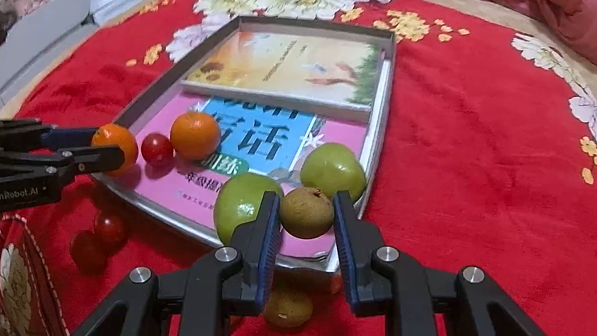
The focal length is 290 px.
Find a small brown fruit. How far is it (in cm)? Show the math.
Position in the image: (306, 211)
Edge pixels: (307, 187), (307, 240)
Size in the image = 240 - 187 = 53 px
Physical size: about 2.1 cm
Depth = focal length * physical size / size in the image = 290 * 2.1 / 53 = 11.5 cm
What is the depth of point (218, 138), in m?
0.221
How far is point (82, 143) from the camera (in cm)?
17.8
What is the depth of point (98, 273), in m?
0.148
